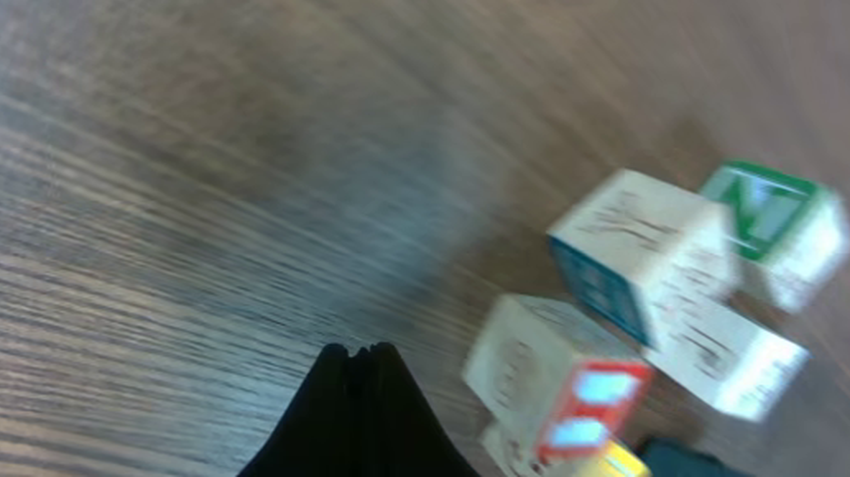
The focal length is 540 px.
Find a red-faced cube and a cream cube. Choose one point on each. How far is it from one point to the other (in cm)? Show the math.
Red-faced cube: pixel (556, 377), depth ≈ 12.7 cm
Cream cube: pixel (642, 245), depth ≈ 12.9 cm
Difference in the image plane ≈ 3.8 cm
Depth difference = 12.9 − 12.7 = 0.2 cm
Total distance = √(difference in the image plane² + depth difference²) = √(3.8² + 0.2²) = 3.8 cm
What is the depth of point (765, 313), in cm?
21.9
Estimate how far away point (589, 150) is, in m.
0.144
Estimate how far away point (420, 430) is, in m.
0.063
